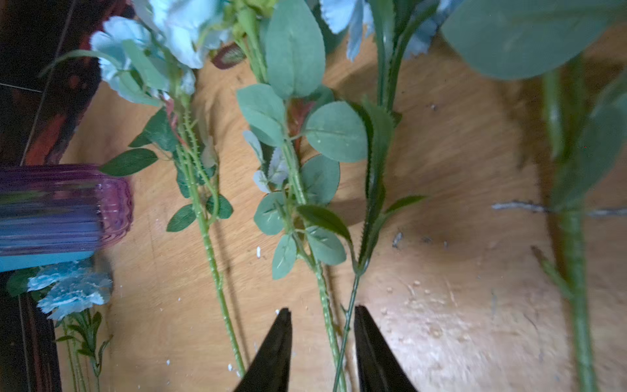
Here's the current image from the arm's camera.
Query: If you kept only the pixel columns with index above width / 2, would the flower at 77,293 still be visible?
Result: no
Query: With columns numbered from the left edge, is the column shift that would bring the flower at 77,293 to the centre positive or negative?
Result: positive
